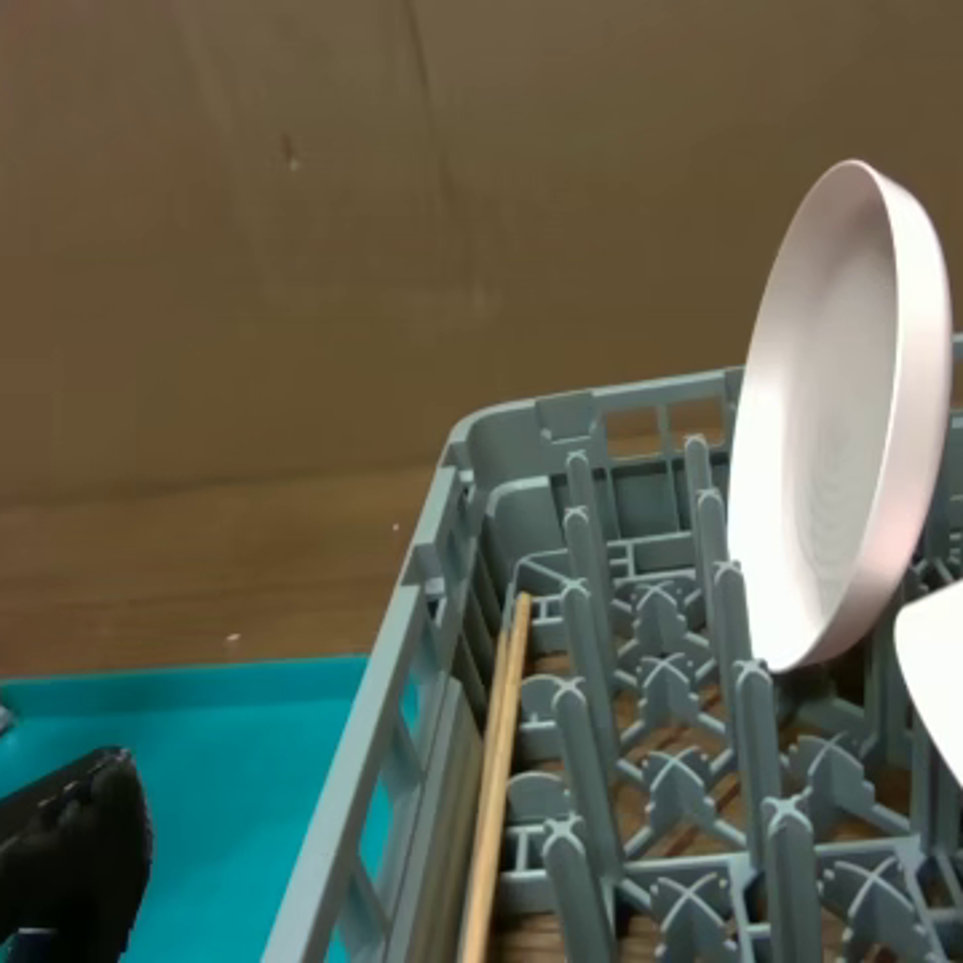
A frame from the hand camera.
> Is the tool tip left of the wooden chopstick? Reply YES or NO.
NO
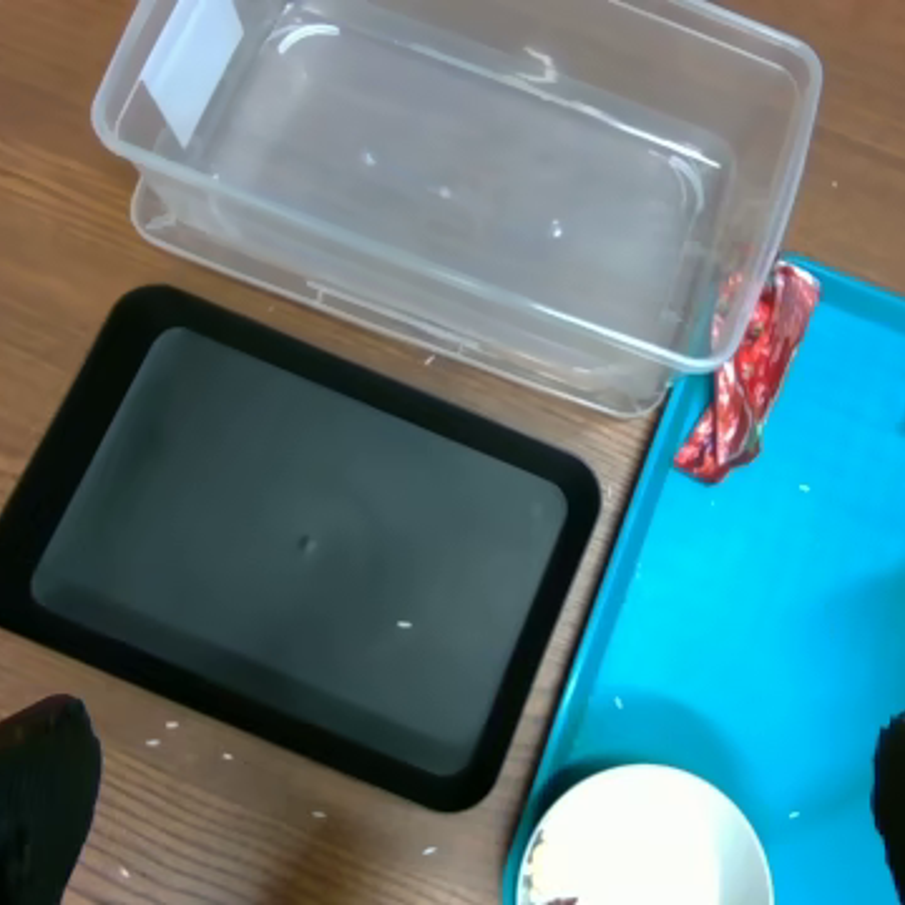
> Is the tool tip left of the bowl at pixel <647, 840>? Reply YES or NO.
YES
